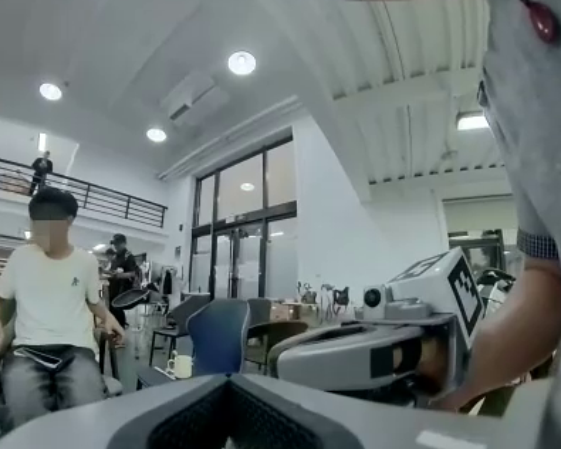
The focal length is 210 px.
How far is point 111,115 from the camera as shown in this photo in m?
4.834

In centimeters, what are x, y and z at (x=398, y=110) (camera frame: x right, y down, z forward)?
(123.0, -118.8, 211.4)

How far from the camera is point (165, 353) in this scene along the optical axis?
2.167 metres

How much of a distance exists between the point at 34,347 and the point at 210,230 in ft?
17.946

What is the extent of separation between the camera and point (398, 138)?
100.16 inches

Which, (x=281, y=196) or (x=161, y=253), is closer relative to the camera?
(x=281, y=196)

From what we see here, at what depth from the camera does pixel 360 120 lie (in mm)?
2288

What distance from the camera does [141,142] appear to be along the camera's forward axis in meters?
5.914

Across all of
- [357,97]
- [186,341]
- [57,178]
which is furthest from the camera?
[57,178]

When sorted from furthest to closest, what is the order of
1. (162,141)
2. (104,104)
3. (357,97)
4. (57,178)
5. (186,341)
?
(162,141) → (104,104) → (57,178) → (186,341) → (357,97)

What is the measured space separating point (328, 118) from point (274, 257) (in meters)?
3.217

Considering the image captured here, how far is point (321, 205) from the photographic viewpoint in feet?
13.479

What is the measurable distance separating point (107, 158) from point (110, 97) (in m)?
1.827

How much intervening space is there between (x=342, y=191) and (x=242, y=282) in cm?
293.4

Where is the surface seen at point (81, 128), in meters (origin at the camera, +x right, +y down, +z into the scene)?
(-5.250, -3.057, 4.309)

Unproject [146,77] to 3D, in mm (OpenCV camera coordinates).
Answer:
(-2887, -3702, 4139)

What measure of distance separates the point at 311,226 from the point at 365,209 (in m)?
0.989

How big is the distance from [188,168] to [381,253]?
19.060ft

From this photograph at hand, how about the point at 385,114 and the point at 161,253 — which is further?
the point at 161,253

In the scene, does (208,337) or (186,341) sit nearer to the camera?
(208,337)

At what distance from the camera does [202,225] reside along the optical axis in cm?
596.8

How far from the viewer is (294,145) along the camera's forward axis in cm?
474.7

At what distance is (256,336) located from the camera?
1287 millimetres
